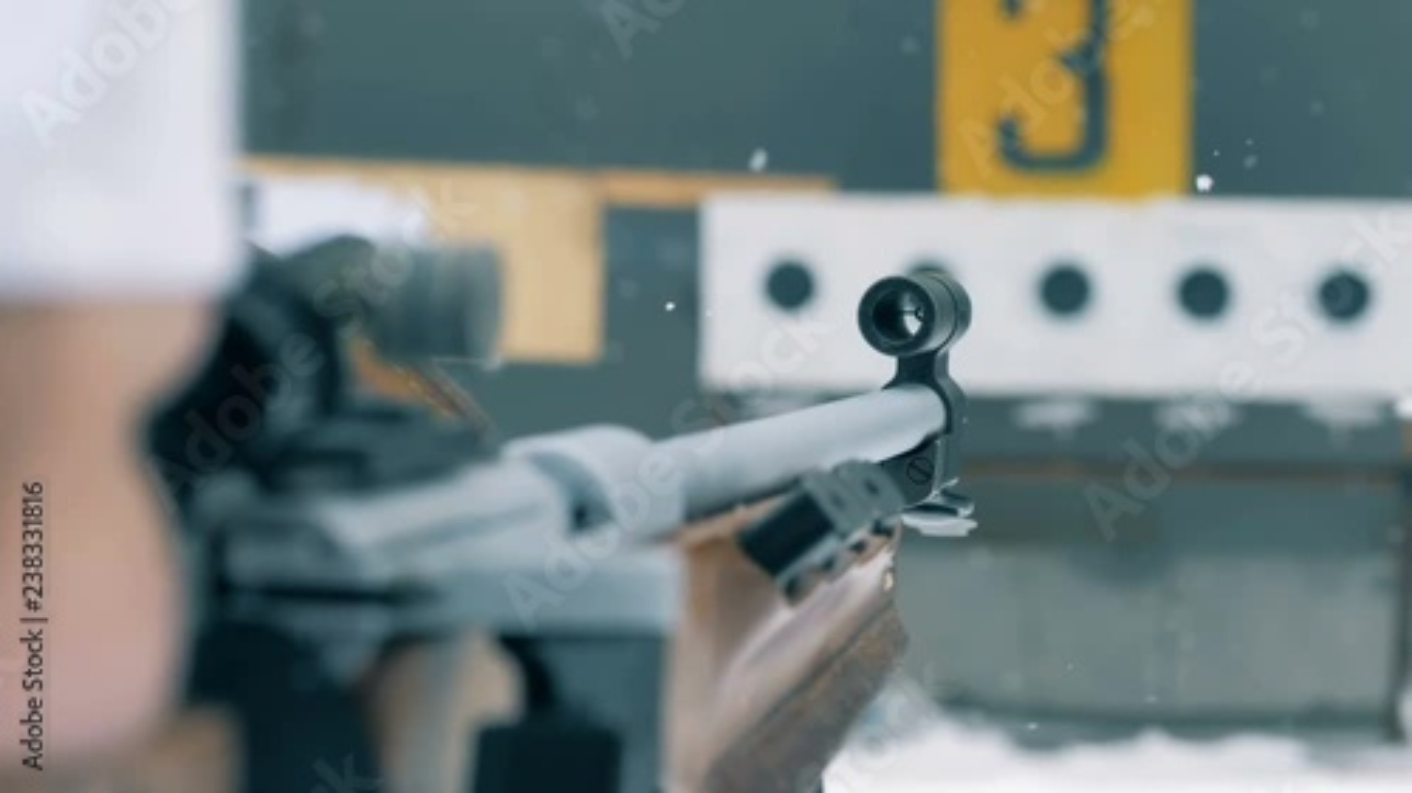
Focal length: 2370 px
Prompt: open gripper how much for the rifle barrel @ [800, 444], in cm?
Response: About 2 cm, judging by the image.

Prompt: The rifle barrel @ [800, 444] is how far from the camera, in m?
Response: Around 0.89 m.

